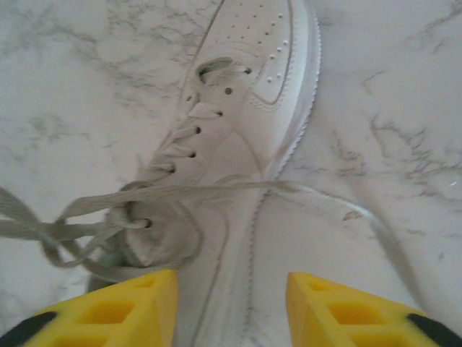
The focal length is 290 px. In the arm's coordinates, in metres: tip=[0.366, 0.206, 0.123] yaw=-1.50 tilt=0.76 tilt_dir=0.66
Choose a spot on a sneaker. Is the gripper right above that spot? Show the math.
Sneaker: at (245, 108)
Where the gripper would land: (310, 255)
Gap right in the picture: about -0.014 m
Gap up in the picture: about 0.080 m
Picture right, in the arm's axes = (cos(yaw), sin(yaw)) = (cos(-1.50), sin(-1.50)) = (0.071, -0.997)
Picture up, in the arm's axes = (-sin(yaw), cos(yaw)) = (0.997, 0.071)
Move = gap right * picture right + gap up * picture up = -0.014 * (0.071, -0.997) + 0.080 * (0.997, 0.071) = (0.079, 0.020) m
Target = tip + move = (0.366, 0.206) + (0.079, 0.020) = (0.445, 0.226) m
Length of the move = sqrt(0.079^2 + 0.020^2) = 0.081 m
Lined up (within 0.02 m)? 0.081 >= 0.02, so no
